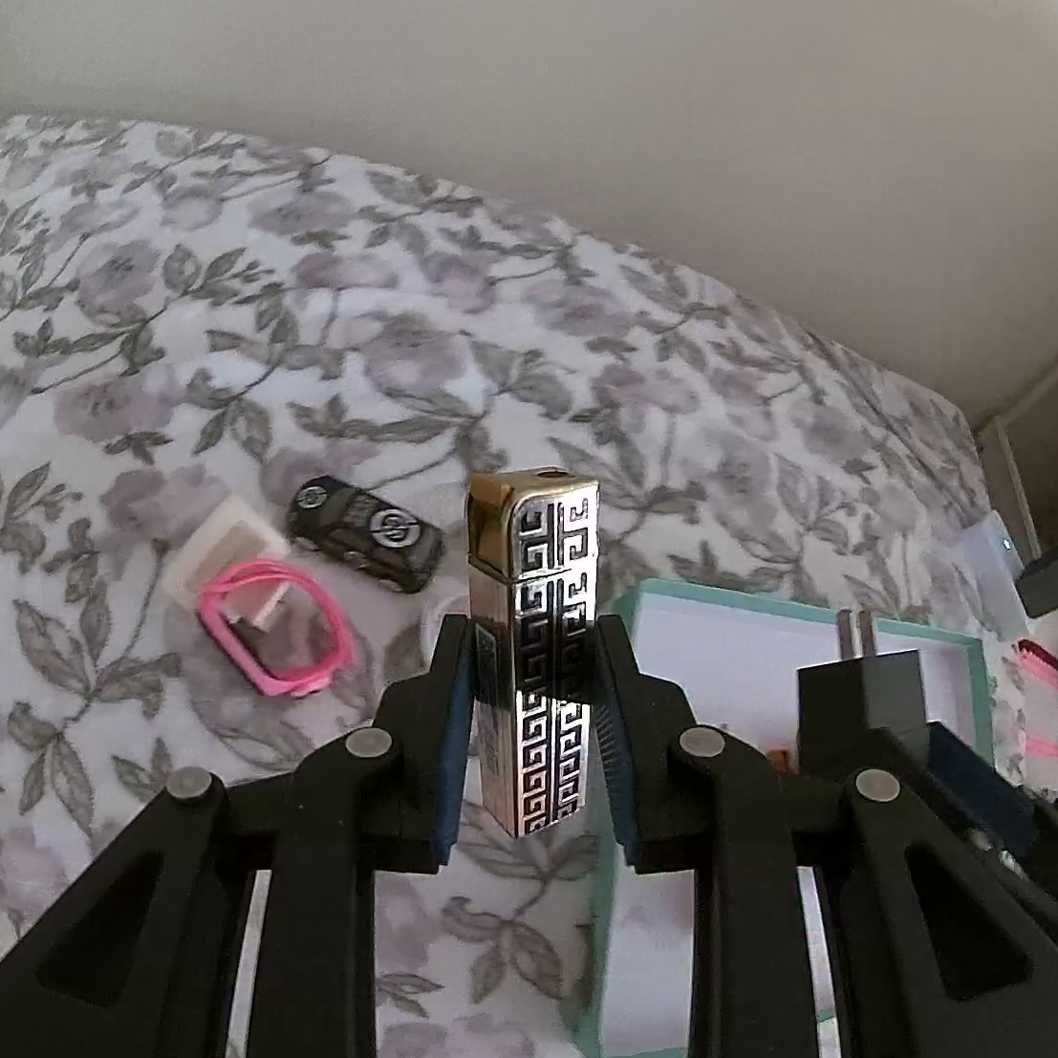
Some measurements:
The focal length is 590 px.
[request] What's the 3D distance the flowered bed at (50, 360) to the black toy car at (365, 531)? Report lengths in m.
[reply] 0.231 meters or so.
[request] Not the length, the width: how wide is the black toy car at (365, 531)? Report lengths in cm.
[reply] Probably around 3.5 centimeters.
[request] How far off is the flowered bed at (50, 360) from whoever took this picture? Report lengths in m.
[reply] About 0.256 meters.
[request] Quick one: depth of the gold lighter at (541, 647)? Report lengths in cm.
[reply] About 10.6 centimeters from the camera.
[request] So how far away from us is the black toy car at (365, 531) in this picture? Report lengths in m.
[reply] It's roughly 0.243 meters from the lens.
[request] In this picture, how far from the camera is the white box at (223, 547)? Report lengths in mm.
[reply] Close to 213 millimeters.
